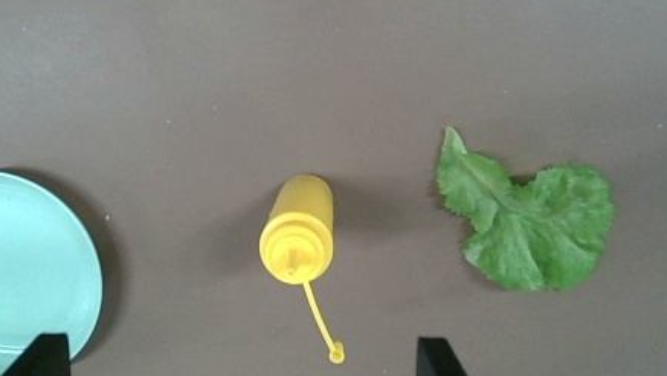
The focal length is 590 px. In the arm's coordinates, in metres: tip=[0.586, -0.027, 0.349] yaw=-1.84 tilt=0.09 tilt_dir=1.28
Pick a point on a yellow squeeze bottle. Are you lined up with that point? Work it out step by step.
Yellow squeeze bottle: at (295, 240)
Where the gripper would land: (309, 158)
Offset right in the image ≈ -0.002 m
Offset up in the image ≈ -0.027 m
Image right, in the arm's axes = (cos(yaw), sin(yaw)) = (cos(-1.84), sin(-1.84)) = (-0.266, -0.964)
Image up, in the arm's axes = (-sin(yaw), cos(yaw)) = (0.964, -0.266)
Move = offset right × image right + offset up × image up = -0.002 × (-0.266, -0.964) + (-0.027) × (0.964, -0.266) = (-0.025, 0.009) m
Goal = tip + move = (0.586, -0.027) + (-0.025, 0.009) = (0.561, -0.018) m
Length of the move = √((-0.025)² + 0.009²) = 0.027 m
Lined up (within 0.02 m)? 0.027 ≥ 0.02, so no
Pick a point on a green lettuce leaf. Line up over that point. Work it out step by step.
Green lettuce leaf: at (539, 231)
Where the gripper would land: (309, 158)
Offset right in the image ≈ 0.194 m
Offset up in the image ≈ -0.060 m
Image right, in the arm's axes = (cos(yaw), sin(yaw)) = (cos(-1.84), sin(-1.84)) = (-0.266, -0.964)
Image up, in the arm's axes = (-sin(yaw), cos(yaw)) = (0.964, -0.266)
Move = offset right × image right + offset up × image up = 0.194 × (-0.266, -0.964) + (-0.060) × (0.964, -0.266) = (-0.109, -0.171) m
Goal = tip + move = (0.586, -0.027) + (-0.109, -0.171) = (0.477, -0.198) m
Length of the move = √((-0.109)² + (-0.171)²) = 0.203 m
Lined up before the move (within 0.02 m)? 0.203 ≥ 0.02, so no
